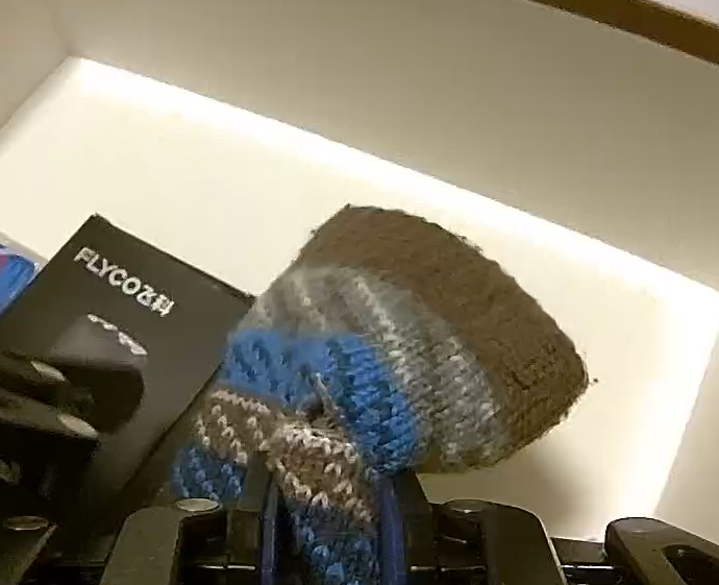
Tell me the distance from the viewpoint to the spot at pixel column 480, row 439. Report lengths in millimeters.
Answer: roughly 130 millimetres
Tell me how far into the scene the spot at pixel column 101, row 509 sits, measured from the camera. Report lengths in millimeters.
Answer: roughly 209 millimetres
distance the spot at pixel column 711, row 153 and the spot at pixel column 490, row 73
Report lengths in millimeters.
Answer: roughly 76 millimetres
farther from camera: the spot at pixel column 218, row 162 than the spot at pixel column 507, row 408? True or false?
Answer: true
